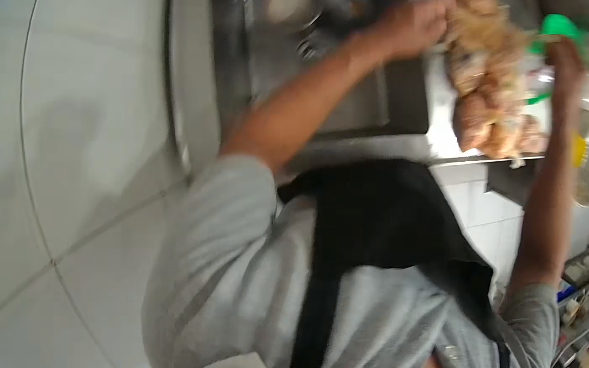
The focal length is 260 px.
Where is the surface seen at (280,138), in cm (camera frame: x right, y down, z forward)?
(-1.9, -5.8, 32.6)

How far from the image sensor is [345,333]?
0.14m

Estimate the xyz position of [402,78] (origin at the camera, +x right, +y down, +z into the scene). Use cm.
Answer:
(31.8, -32.5, 68.6)

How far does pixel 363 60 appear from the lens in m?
0.29

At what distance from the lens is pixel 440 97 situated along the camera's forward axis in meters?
0.42

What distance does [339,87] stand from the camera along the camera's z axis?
309 millimetres

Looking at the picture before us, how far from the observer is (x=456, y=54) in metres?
0.38

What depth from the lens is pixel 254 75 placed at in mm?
732

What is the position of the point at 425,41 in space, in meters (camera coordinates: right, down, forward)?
(0.167, -0.193, 0.273)

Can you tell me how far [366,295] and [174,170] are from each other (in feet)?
1.51

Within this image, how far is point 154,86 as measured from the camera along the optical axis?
46.0 cm

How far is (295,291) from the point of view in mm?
160

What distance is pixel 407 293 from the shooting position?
0.546ft

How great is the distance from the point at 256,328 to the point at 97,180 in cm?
38.8
